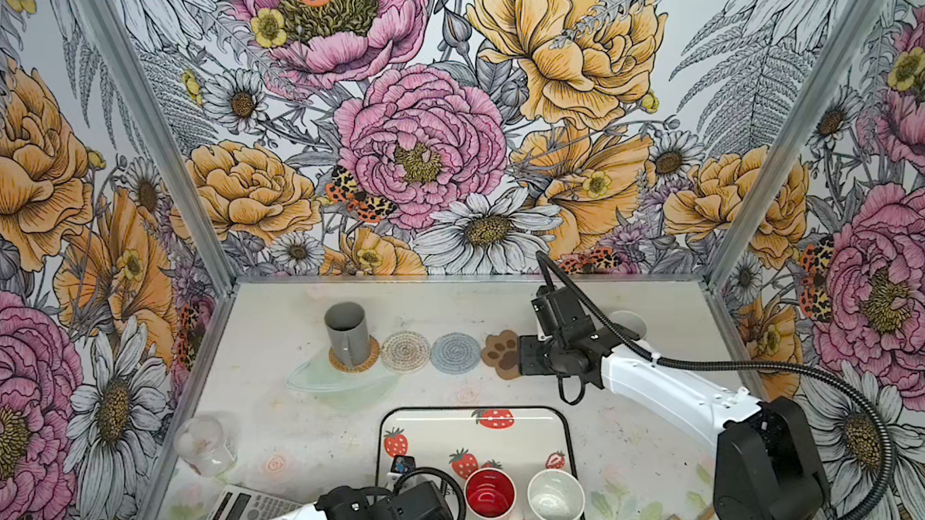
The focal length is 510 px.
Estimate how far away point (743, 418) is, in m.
0.504
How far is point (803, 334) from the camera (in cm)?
98.6
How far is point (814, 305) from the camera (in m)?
0.955
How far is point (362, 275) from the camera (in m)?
1.289
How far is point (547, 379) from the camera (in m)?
1.079
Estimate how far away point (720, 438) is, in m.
0.491
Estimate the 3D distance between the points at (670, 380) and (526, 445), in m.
0.426
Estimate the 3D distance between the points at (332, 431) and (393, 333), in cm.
26.3
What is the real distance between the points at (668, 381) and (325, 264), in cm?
90.7
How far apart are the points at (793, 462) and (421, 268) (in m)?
0.907
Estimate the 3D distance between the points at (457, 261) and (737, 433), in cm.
85.2
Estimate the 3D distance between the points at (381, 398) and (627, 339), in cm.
54.0
